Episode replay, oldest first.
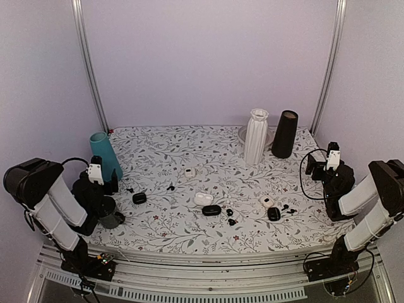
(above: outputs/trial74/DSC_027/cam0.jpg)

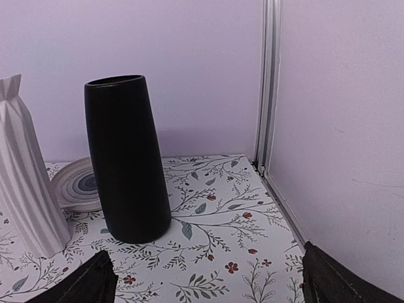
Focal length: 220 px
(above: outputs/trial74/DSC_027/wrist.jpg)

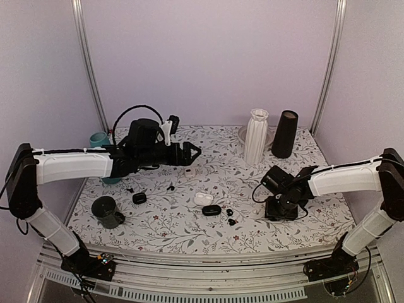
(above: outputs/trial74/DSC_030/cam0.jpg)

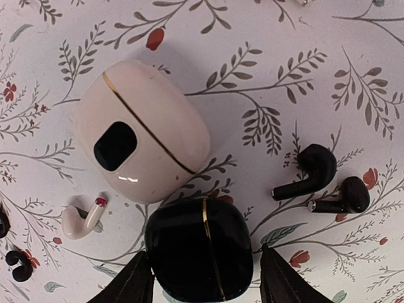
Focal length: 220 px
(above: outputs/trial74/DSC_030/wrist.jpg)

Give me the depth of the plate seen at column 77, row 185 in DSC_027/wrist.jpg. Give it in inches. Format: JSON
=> {"value_in": 15.5}
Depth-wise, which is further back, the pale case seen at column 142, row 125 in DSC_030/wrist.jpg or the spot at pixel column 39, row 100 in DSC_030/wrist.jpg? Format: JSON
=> {"value": "spot at pixel column 39, row 100 in DSC_030/wrist.jpg"}
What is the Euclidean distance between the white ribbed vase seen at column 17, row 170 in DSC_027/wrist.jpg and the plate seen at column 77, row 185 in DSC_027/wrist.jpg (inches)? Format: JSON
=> {"value_in": 8.4}
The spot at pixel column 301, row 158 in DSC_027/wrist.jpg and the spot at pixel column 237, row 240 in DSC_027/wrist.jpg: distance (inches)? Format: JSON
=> {"value_in": 7.5}
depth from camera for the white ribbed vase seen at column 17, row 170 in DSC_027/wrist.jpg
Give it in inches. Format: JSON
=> {"value_in": 7.5}
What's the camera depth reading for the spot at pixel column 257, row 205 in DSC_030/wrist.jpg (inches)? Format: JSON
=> {"value_in": 3.7}
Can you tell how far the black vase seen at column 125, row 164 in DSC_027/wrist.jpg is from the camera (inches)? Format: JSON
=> {"value_in": 9.2}
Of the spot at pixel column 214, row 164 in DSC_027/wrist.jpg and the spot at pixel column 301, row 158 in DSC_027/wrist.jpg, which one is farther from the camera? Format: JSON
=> {"value": "spot at pixel column 214, row 164 in DSC_027/wrist.jpg"}
